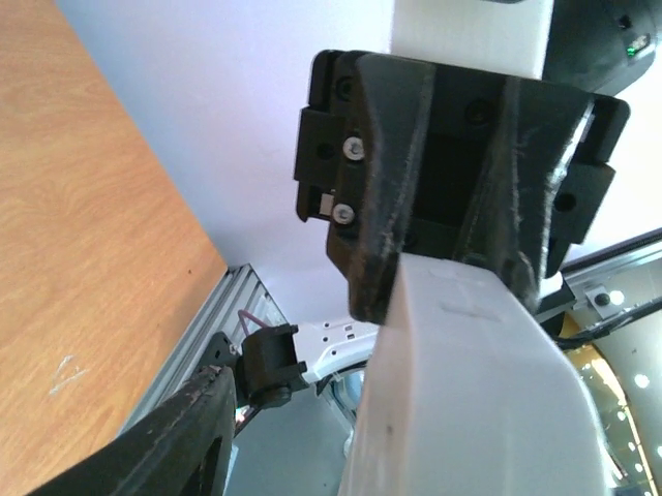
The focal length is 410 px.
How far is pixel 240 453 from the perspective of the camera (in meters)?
0.550

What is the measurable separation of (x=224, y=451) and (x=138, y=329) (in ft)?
1.421

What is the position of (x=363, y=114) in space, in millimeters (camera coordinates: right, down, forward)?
(8, -31, 95)

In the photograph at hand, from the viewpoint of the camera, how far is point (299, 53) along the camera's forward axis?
2.085 ft

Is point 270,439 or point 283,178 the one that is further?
point 283,178

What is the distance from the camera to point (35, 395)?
336 millimetres

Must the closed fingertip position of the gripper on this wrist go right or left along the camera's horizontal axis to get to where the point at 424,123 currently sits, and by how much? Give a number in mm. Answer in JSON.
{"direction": "right", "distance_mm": 21}

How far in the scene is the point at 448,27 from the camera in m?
0.129

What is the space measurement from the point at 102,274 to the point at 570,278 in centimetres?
72.7

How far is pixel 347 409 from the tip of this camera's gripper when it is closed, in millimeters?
907

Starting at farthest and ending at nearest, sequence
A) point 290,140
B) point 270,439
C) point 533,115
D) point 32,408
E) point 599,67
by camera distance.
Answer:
point 290,140 → point 270,439 → point 32,408 → point 599,67 → point 533,115

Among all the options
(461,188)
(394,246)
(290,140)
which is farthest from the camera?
(290,140)

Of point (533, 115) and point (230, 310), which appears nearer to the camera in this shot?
point (533, 115)

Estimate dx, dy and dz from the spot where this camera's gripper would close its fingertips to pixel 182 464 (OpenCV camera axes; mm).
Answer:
(-25, 3, -28)

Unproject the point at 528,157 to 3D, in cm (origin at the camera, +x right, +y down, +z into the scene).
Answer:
(4.3, -1.9, 8.6)

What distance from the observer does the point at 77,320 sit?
0.401 m

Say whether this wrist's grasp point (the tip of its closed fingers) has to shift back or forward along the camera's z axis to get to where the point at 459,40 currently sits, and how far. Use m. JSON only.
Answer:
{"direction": "forward", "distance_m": 0.034}

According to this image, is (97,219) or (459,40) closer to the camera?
(459,40)

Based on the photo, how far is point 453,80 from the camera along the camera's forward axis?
0.117 metres

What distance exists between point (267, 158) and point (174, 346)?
351 millimetres

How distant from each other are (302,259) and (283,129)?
0.814 feet

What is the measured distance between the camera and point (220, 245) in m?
0.775

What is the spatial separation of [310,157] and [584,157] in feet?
0.292

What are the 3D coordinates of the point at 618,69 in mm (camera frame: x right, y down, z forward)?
(121, -73, 168)

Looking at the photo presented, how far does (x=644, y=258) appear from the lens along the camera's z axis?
0.680 m

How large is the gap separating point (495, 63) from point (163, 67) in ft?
2.150

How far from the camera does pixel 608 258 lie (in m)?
0.691
